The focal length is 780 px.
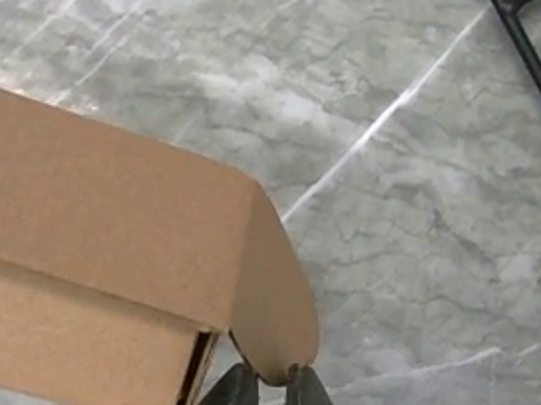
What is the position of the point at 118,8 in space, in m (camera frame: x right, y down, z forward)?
(-0.047, -0.060, 0.252)

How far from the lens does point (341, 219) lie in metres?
0.258

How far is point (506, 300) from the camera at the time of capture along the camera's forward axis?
264 millimetres

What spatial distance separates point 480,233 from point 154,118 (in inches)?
4.50

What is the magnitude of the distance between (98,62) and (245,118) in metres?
0.048

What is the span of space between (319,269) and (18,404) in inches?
4.10

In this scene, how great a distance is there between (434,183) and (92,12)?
0.122 meters

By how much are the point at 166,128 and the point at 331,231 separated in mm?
62

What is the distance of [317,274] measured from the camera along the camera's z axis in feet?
0.839

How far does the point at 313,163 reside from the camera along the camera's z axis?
0.258 meters

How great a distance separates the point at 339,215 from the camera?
0.258 meters

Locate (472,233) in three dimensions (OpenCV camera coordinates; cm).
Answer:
(6.8, 1.1, 26.4)

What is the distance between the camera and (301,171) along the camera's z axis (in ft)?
0.843

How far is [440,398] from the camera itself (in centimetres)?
25.9

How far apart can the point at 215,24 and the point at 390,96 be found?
0.061m

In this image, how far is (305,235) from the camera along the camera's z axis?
0.256m

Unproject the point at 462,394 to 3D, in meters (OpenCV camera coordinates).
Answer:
(0.065, 0.065, 0.260)

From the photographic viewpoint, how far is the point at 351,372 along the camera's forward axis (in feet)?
0.837
